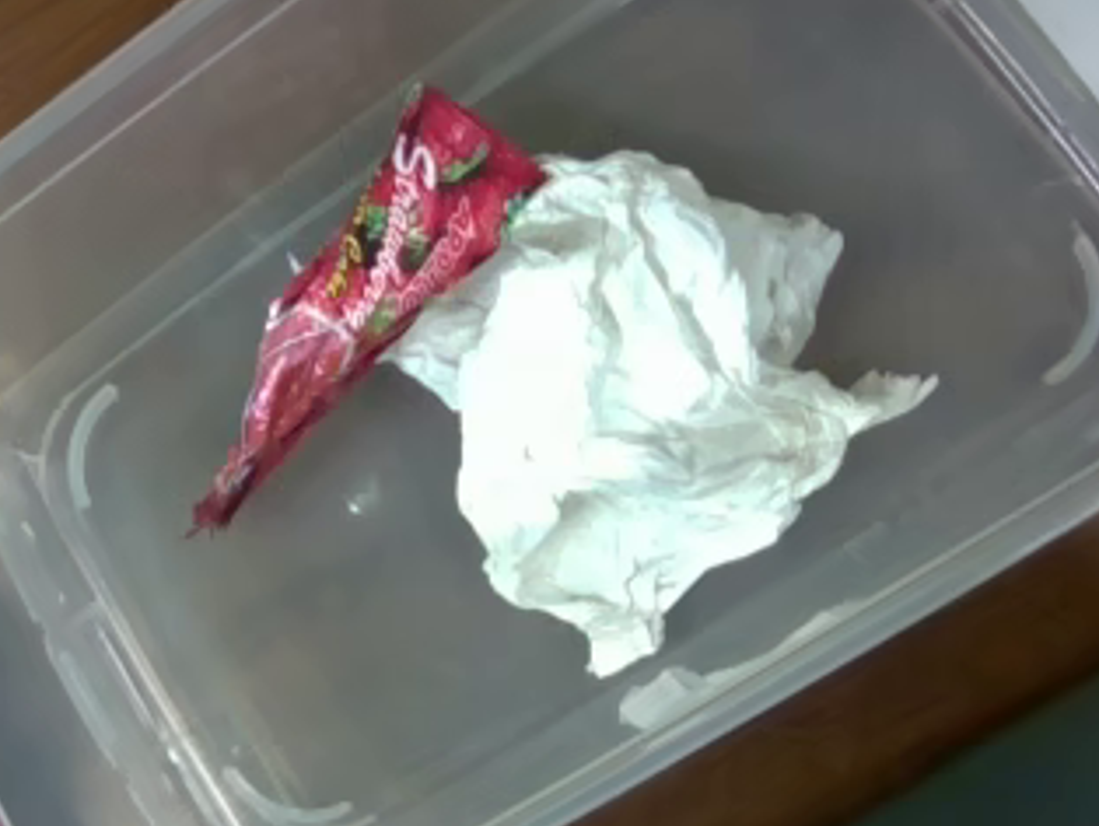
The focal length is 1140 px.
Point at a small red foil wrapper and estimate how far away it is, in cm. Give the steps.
Pixel: (421, 232)
Endpoints: (212, 527), (487, 126)
Apparent size = √((487 - 212)² + (527 - 126)²) = 486 px
True size ≈ 13.3 cm
Distance from the camera = focal length · true size / apparent size = 1140 · 13.3 / 486 = 31.2 cm
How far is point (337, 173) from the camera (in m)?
0.34
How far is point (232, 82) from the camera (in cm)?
27.6
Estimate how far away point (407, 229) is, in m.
0.30
